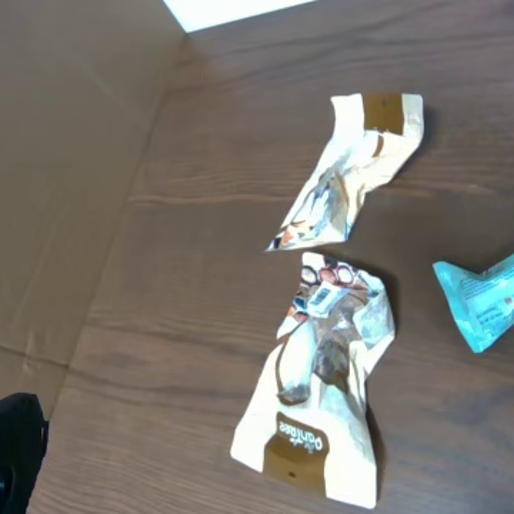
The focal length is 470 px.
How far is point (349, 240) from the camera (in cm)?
51.3
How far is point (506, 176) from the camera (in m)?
0.464
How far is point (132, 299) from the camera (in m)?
0.625
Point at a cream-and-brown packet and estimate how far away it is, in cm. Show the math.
Position in the image: (303, 436)
Opposite edges: (299, 485), (372, 276)
Apparent size = √((372 - 299)² + (485 - 276)²) = 221 px
Physical size ≈ 20.1 cm
Distance = focal length · physical size / apparent size = 470 · 20.1 / 221 = 42.7 cm
